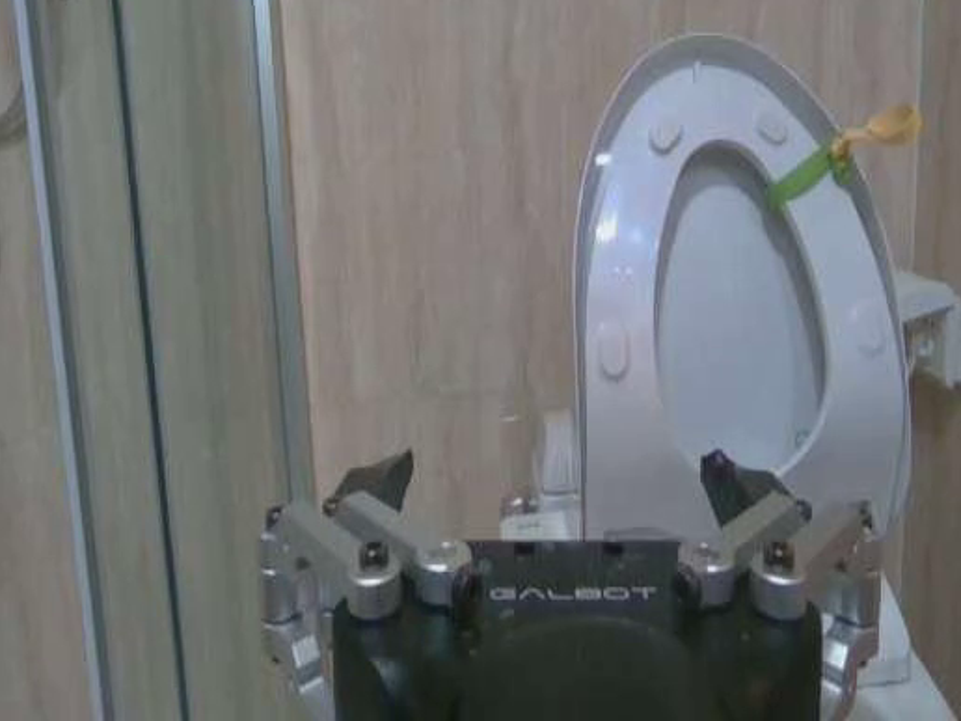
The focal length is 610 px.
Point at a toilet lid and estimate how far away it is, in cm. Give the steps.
Pixel: (738, 328)
Edges: (577, 291), (891, 278)
Size in the image = √((891 - 577)² + (291 - 278)²) = 314 px
Real size ≈ 36.8 cm
Depth = focal length × real size / size in the image = 610 × 36.8 / 314 = 71.5 cm
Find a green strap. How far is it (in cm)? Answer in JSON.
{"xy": [812, 170], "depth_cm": 71.4}
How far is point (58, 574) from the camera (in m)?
0.99
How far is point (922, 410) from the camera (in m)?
1.07
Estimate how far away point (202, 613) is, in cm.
73.2
